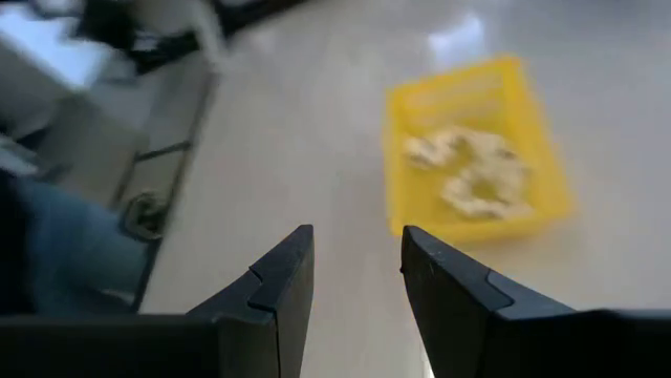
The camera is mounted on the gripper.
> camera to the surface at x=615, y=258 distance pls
~22.8 cm.
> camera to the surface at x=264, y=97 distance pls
~50.8 cm.
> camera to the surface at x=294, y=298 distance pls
~7.1 cm.
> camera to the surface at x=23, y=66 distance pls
~177.4 cm.
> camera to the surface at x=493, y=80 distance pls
~29.3 cm.
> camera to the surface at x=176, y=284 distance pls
~38.9 cm.
